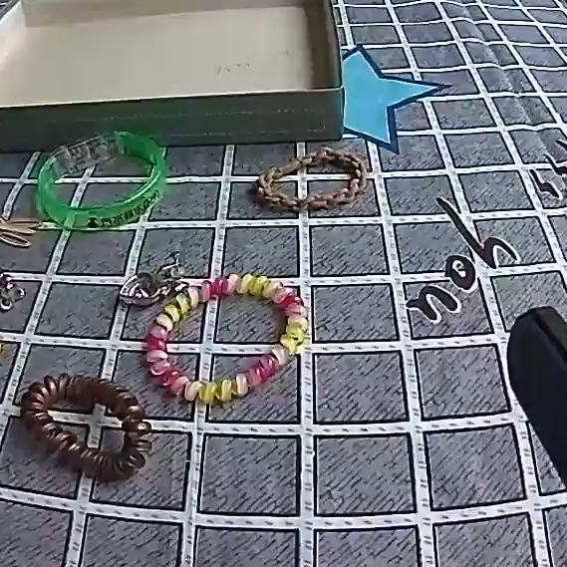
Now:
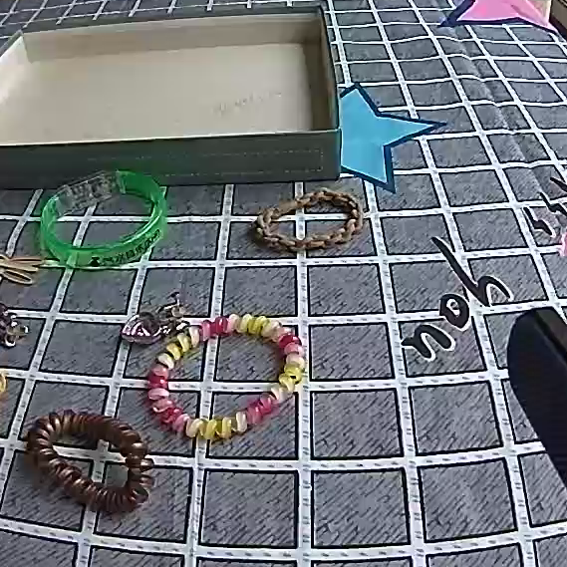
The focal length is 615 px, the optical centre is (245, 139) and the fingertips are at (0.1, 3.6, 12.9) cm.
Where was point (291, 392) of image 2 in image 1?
[293, 354]
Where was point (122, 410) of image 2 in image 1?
[119, 372]
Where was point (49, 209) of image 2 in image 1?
[46, 171]
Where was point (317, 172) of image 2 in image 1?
[319, 132]
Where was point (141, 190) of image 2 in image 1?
[140, 151]
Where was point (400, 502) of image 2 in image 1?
[405, 468]
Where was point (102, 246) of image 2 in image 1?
[99, 207]
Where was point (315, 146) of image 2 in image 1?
[317, 106]
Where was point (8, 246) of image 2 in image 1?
[5, 209]
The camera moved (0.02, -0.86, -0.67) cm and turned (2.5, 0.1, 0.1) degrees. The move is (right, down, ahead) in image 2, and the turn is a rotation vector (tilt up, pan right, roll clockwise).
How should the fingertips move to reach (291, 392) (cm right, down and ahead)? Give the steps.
Same point in image 1: (293, 354)
Lens distortion: too large to triangulate
Estimated depth ~ 24.6 cm
Right of the camera ~ 1.9 cm
Down from the camera ~ 10.8 cm
Offset = (right, down, depth) - fingertips = (1.9, 10.8, 24.6) - (0.1, 3.6, 12.9) = (1.8, 7.2, 11.7) cm
Between the fingers? no
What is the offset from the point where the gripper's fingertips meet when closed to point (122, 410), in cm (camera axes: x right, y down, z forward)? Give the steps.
Same point in image 1: (119, 372)
Lens distortion: too large to triangulate
Estimated depth ~ 25.0 cm
Right of the camera ~ -5.5 cm
Down from the camera ~ 12.0 cm
Offset = (right, down, depth) - fingertips = (-5.5, 12.0, 25.0) - (0.1, 3.6, 12.9) = (-5.6, 8.4, 12.1) cm
Between the fingers? no
